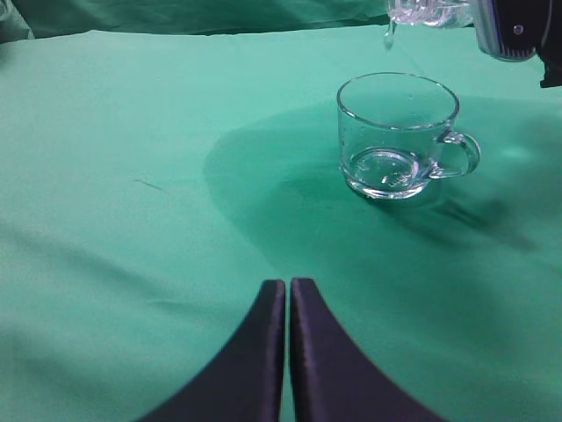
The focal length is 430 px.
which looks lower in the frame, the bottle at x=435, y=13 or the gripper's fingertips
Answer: The gripper's fingertips.
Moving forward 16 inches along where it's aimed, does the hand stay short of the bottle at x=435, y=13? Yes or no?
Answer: No.
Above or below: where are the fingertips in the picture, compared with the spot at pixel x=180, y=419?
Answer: Above.
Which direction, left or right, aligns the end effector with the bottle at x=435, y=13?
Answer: right
